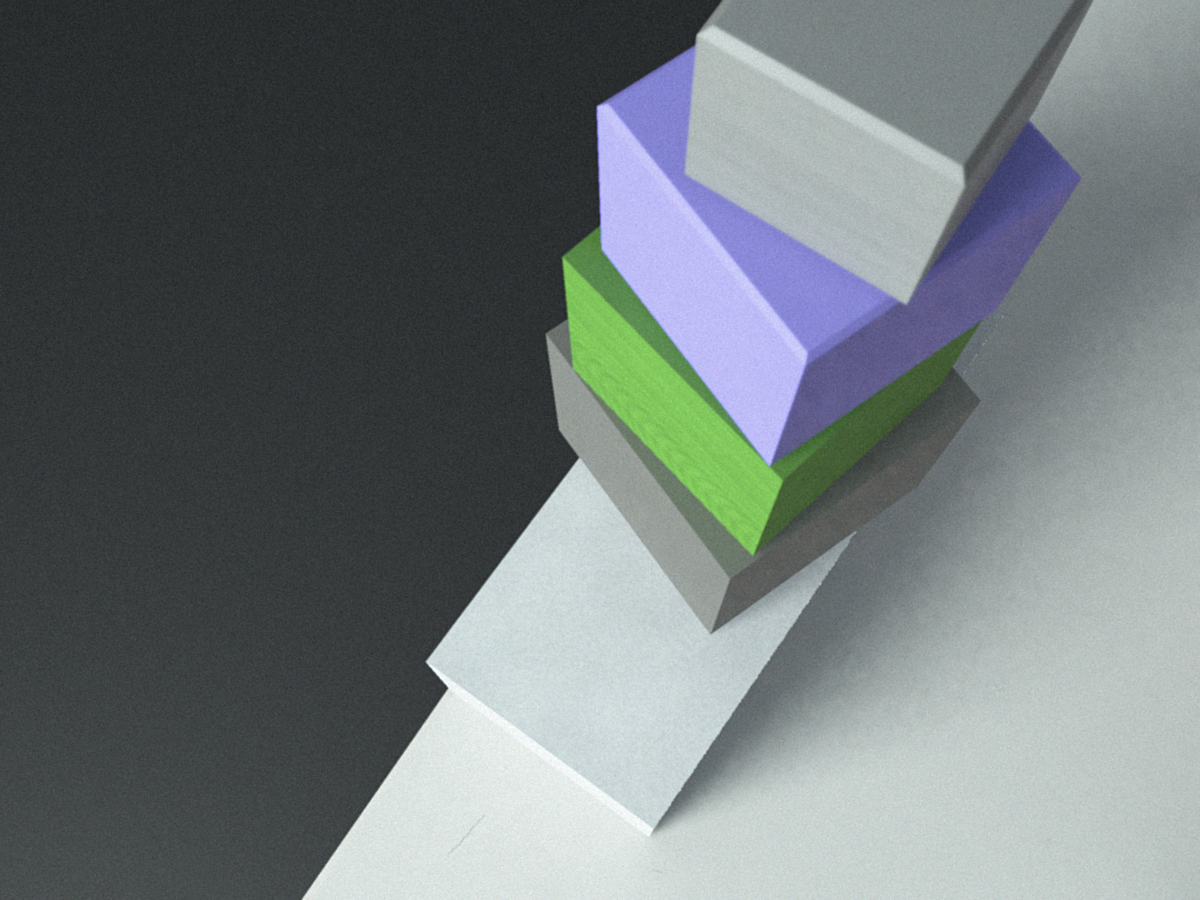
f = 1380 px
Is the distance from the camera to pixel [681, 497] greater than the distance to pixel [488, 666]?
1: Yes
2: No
2: No
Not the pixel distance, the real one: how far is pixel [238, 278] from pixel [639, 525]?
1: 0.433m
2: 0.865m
2: 0.865m
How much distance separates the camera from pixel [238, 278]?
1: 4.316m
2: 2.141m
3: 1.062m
3: 1.062m
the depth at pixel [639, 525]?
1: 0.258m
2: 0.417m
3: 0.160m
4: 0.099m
1: 0.258m
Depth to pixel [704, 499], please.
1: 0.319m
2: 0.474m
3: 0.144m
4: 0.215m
4: 0.215m
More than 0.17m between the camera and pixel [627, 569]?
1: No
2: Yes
2: Yes
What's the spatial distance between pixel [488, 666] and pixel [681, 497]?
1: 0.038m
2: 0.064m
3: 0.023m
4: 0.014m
2: 0.064m
